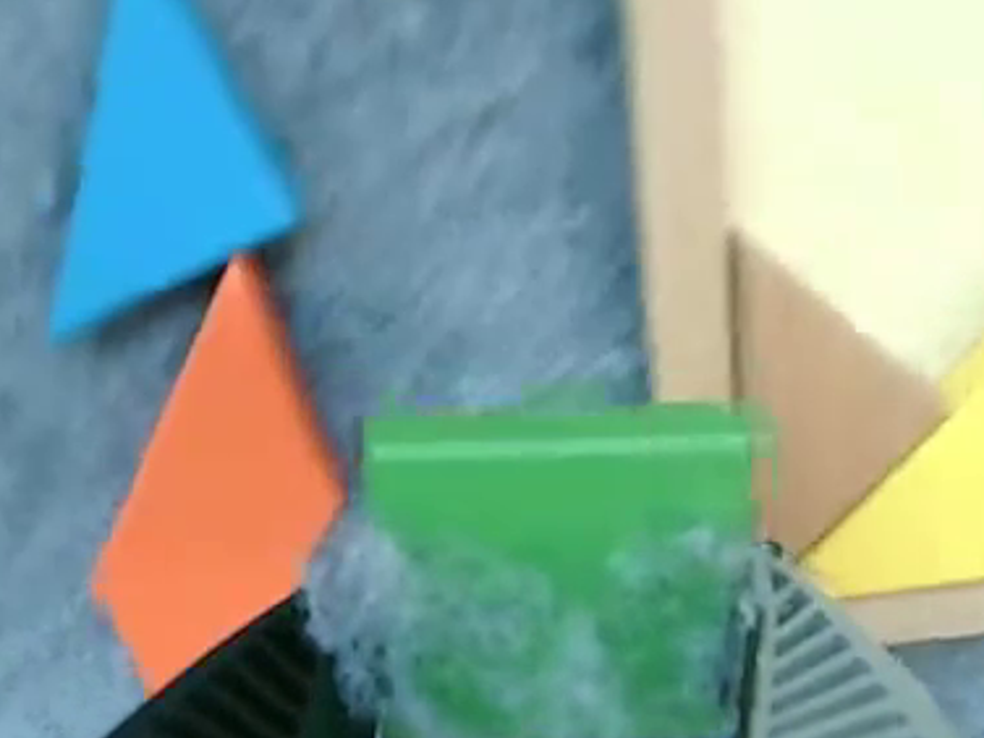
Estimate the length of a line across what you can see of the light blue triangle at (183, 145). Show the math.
Real size ≈ 2.1 cm
Edge pixels: (89, 127), (276, 163)
Size in pixels = √((276 - 89)² + (163 - 127)²) = 190 px
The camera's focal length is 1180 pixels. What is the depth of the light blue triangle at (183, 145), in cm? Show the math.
Depth = focal length · real size / size in pixels = 1180 · 2.1 / 190 = 13.0 cm
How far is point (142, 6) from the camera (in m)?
0.124
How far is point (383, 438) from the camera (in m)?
0.115
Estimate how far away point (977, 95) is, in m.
0.133
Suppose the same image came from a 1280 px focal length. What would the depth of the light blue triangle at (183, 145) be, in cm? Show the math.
Depth = focal length · real size / size in pixels = 1280 · 2.1 / 190 = 14.1 cm
